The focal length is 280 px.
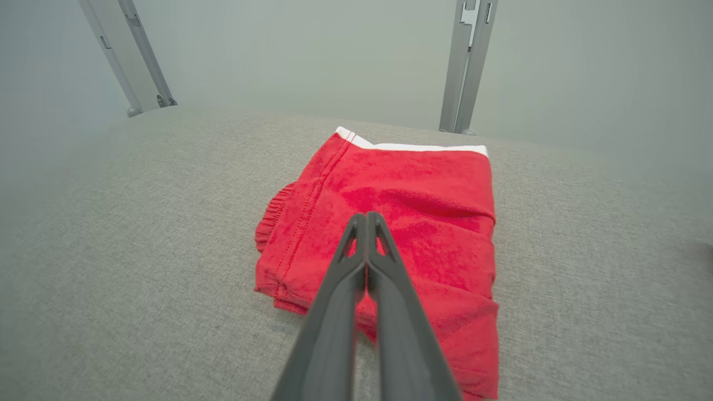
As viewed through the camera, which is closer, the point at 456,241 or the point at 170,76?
the point at 456,241

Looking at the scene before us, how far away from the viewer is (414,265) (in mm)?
153

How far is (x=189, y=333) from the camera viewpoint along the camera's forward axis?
6.99 inches

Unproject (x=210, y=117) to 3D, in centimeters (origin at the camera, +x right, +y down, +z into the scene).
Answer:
(-23.7, -13.7, 44.8)

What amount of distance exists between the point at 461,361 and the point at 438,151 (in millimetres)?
140

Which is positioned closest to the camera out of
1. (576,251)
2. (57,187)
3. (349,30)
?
(576,251)

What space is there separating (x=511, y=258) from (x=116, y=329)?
0.28m

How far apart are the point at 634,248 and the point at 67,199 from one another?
54.7cm

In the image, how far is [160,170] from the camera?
321 millimetres

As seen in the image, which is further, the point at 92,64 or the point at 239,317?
the point at 92,64

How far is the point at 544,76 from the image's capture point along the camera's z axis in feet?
1.70

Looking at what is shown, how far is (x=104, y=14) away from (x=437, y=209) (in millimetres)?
1023

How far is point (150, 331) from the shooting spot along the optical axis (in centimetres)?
17.8

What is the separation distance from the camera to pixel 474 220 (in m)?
0.17

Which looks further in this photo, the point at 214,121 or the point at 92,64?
the point at 92,64

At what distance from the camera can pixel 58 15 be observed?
0.60 m

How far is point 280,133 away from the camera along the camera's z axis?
1.247 ft

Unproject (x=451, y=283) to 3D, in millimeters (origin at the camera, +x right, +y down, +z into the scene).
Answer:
(51, 44, 144)

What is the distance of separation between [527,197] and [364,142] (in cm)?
16.1

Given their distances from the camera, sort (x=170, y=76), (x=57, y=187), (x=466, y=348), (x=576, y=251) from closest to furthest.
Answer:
(x=466, y=348) < (x=576, y=251) < (x=57, y=187) < (x=170, y=76)

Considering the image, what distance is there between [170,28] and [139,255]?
0.82 m

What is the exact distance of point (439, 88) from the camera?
0.60 m

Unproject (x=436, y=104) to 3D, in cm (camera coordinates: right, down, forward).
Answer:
(18.8, -21.9, 62.4)
